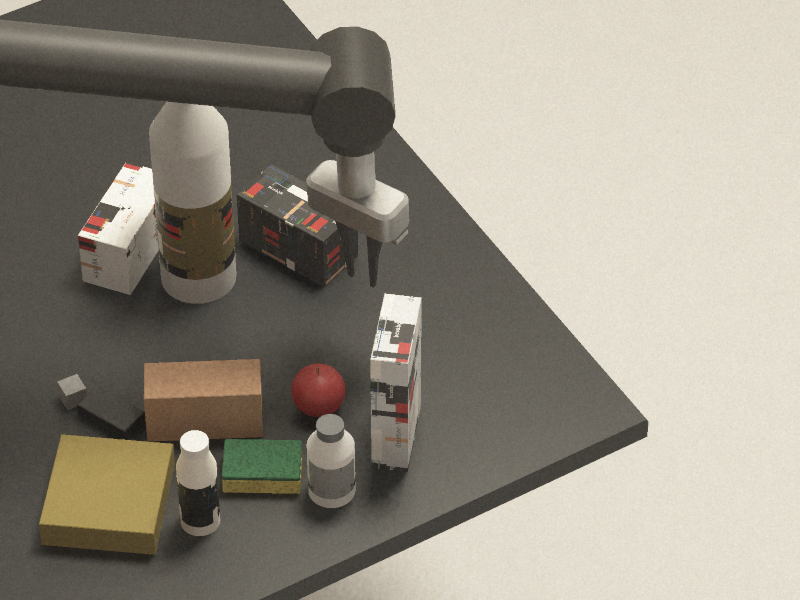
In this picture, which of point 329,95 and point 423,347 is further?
point 423,347

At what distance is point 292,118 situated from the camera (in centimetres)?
374.8

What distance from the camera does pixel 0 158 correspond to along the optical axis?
370.0 centimetres

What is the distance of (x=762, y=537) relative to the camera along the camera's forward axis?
423.2 centimetres

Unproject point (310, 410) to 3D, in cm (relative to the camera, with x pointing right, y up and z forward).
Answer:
(-9.9, -12.3, 338.4)

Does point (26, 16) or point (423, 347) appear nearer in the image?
point (423, 347)

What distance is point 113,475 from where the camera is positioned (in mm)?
3306

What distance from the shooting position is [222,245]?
11.428 ft

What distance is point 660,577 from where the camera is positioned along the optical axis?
13.725 feet

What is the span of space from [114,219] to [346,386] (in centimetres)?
33.8

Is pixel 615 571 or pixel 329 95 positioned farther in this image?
pixel 615 571

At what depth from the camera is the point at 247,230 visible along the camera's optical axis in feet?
11.740

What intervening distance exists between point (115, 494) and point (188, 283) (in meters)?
0.325

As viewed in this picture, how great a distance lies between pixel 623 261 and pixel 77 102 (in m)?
1.125

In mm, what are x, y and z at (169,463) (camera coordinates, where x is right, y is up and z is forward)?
(-251, -178, 3323)

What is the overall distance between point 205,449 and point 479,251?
1.735 ft

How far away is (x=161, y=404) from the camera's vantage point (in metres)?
3.343

